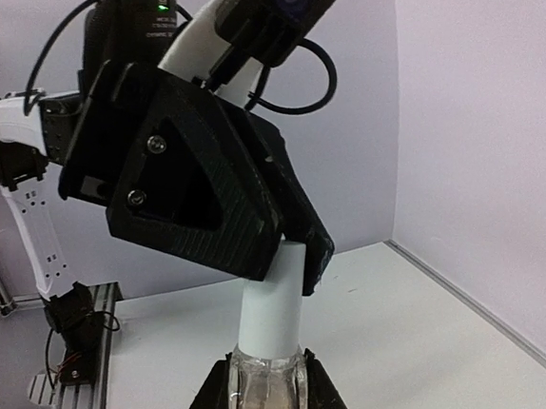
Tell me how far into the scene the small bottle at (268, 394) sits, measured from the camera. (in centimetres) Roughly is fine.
7 centimeters
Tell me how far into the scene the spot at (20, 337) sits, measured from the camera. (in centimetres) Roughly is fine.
53 centimeters
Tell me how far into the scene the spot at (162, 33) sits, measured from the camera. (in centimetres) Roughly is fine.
17 centimeters
